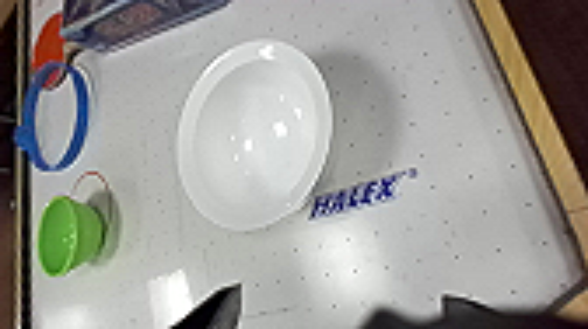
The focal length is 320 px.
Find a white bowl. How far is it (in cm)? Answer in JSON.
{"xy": [257, 131], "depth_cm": 31.3}
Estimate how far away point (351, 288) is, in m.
0.260
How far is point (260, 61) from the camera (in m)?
0.271
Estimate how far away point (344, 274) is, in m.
0.265
